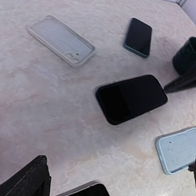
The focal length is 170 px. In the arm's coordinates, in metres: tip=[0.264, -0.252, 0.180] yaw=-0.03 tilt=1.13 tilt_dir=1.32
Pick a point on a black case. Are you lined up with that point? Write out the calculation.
Black case: at (131, 98)
Spot straight below the gripper: (73, 178)
Gap right in the image ≈ 0.096 m
Gap up in the image ≈ 0.153 m
Image right, in the arm's axes = (cos(yaw), sin(yaw)) = (cos(-0.03), sin(-0.03)) = (1.000, -0.030)
Image up, in the arm's axes = (-sin(yaw), cos(yaw)) = (0.030, 1.000)
Move = gap right × image right + gap up × image up = 0.096 × (1.000, -0.030) + 0.153 × (0.030, 1.000) = (0.101, 0.150) m
New position = tip + move = (0.264, -0.252) + (0.101, 0.150) = (0.365, -0.102) m
Length of the move = √(0.101² + 0.150²) = 0.181 m
Lined up (within 0.02 m)? 0.181 ≥ 0.02, so no
